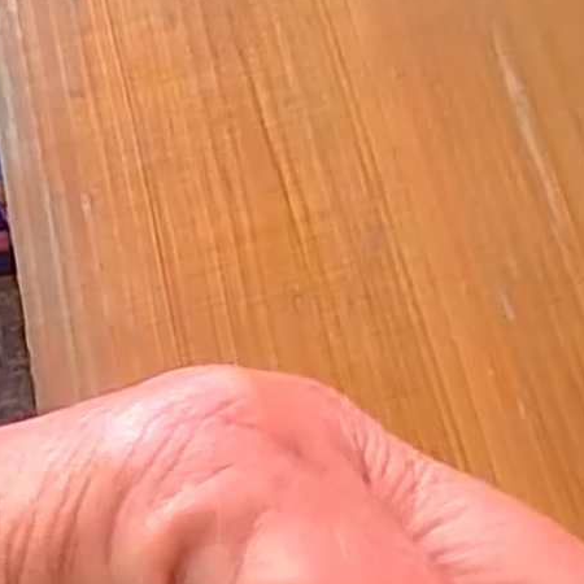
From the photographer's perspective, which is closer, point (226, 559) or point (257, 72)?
point (226, 559)

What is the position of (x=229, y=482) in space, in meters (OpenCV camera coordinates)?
(-0.006, 0.019, 0.103)

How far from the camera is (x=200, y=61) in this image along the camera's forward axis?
286mm

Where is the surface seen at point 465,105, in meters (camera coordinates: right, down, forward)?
(0.048, -0.051, 0.281)

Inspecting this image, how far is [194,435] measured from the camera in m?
0.105

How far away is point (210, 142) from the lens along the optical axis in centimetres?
27.8

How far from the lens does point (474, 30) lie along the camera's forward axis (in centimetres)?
29.2

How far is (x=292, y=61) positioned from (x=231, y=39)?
19 mm

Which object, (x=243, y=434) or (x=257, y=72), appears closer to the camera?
(x=243, y=434)

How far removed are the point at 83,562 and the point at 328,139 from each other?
7.51 inches

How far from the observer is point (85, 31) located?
29.1cm

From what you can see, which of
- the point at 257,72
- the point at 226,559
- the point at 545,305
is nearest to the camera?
the point at 226,559

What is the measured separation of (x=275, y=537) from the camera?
10.0 cm

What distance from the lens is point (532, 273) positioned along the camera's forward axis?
26.1cm

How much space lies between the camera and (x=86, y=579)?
101 millimetres

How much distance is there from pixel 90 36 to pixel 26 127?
1.28 inches

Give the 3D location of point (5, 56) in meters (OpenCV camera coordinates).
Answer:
(-0.081, -0.066, 0.289)

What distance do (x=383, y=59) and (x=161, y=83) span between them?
0.063 metres

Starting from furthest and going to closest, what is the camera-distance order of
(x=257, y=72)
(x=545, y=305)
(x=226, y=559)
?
(x=257, y=72), (x=545, y=305), (x=226, y=559)

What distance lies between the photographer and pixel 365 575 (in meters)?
0.100

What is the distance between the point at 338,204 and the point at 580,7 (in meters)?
0.097

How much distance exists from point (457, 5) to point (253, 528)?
0.229 meters
